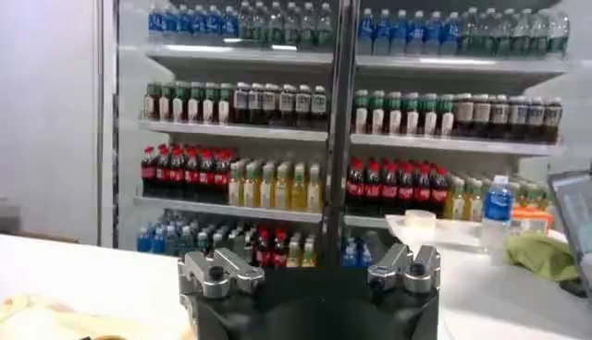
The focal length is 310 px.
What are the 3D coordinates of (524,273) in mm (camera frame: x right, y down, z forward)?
(512, 220, 688)

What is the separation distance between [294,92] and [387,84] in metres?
0.487

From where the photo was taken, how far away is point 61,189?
2137 millimetres

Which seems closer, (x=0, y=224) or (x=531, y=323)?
(x=531, y=323)

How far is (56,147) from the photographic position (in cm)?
211.3

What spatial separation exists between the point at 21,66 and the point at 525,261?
9.668 ft

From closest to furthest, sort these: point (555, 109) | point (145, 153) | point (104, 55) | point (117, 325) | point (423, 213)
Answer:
point (117, 325) → point (423, 213) → point (555, 109) → point (145, 153) → point (104, 55)

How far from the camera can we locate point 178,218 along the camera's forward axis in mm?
1615

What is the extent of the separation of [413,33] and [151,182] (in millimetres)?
1364

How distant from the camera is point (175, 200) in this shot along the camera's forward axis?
4.560ft

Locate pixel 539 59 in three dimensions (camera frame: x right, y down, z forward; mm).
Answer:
(1035, -502, 1305)

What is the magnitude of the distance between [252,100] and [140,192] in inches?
27.74

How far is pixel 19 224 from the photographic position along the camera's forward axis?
2.195 m

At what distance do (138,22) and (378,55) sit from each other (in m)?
1.239

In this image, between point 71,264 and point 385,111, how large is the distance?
1.203 m

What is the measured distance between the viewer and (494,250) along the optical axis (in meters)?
0.785

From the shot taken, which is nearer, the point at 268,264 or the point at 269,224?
the point at 268,264

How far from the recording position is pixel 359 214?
1.324m

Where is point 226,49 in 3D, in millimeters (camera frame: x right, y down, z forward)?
(-331, -570, 1375)

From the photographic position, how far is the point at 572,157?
56.25 inches

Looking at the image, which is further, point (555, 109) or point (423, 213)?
point (555, 109)

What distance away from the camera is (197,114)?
142.6 centimetres

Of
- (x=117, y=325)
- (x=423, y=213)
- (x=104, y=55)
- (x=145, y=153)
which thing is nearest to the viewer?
(x=117, y=325)
